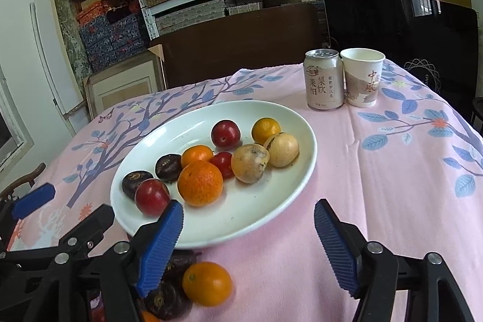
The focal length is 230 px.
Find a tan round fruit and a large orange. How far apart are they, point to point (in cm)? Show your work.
Tan round fruit: pixel (281, 147), depth ~ 24.3 cm
Large orange: pixel (200, 183), depth ~ 21.1 cm
Difference across the image ~ 8.9 cm
Depth difference = 24.3 - 21.1 = 3.2 cm
Straight-line distance = sqrt(difference across the image**2 + depth difference**2) = sqrt(8.9**2 + 3.2**2) = 9.5 cm
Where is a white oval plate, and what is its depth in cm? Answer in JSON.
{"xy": [243, 208], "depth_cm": 22.0}
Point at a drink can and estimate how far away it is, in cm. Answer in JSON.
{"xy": [322, 66], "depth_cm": 31.2}
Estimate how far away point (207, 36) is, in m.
1.046
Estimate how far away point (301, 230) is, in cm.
19.1
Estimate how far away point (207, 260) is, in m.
0.185
